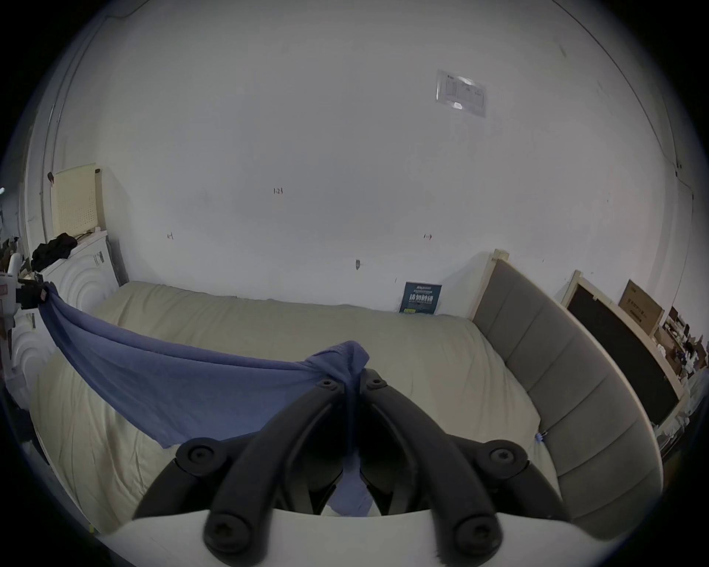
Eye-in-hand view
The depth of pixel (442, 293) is 929 millimeters.
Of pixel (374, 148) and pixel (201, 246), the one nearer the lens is pixel (374, 148).
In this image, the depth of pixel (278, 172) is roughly 688 millimeters.
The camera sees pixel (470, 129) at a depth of 586 millimeters.
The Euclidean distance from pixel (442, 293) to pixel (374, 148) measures 690 millimeters.
